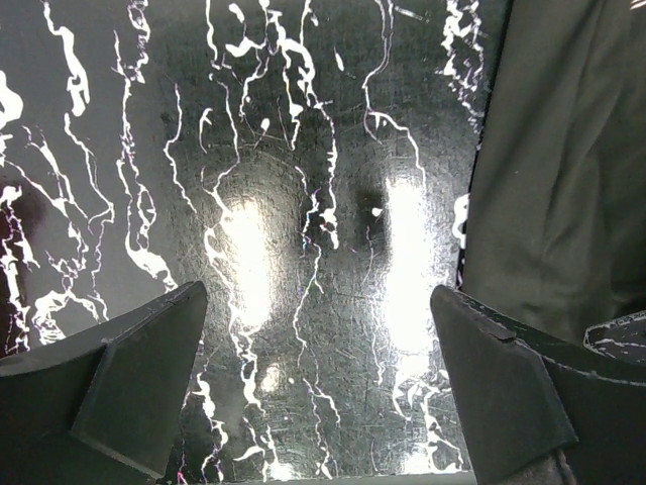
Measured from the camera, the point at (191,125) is 9.9 inches away.
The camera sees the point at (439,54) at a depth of 9.4 inches.
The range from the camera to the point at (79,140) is 10.1 inches.
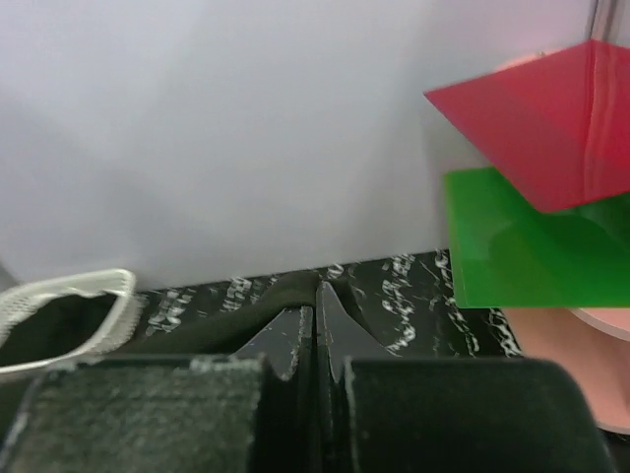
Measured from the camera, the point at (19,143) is 26.5 inches away.
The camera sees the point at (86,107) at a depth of 24.9 inches.
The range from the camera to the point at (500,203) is 22.0 inches.
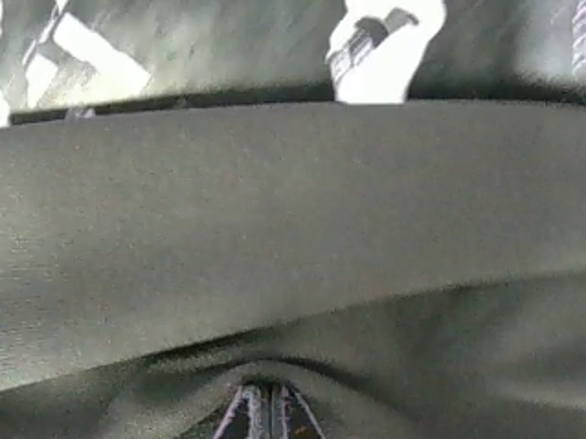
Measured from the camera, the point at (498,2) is 4.7 inches away.
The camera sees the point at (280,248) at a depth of 5.0 inches.
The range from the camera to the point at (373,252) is 5.0 inches.
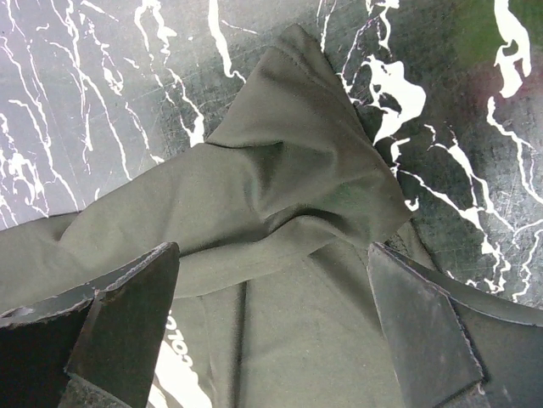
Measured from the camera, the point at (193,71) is 8.3 inches away.
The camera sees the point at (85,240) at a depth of 10.7 inches.
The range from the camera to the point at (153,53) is 8.6 inches.
